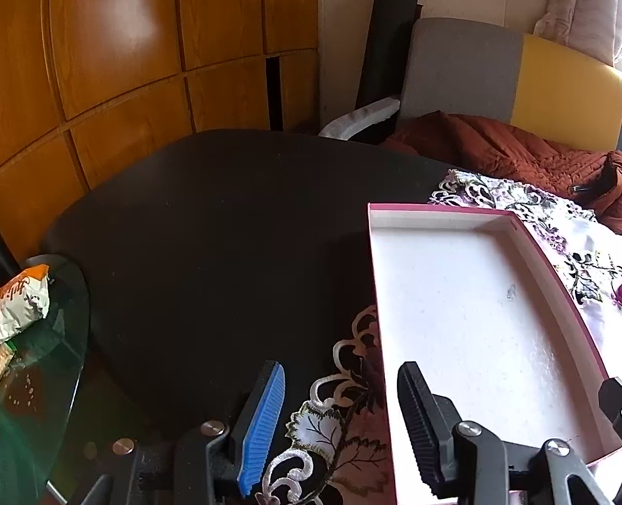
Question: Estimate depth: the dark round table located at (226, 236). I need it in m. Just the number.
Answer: 0.369

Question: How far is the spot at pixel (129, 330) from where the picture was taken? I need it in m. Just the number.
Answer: 0.272

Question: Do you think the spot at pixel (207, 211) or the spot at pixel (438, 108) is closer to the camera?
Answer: spot at pixel (207, 211)

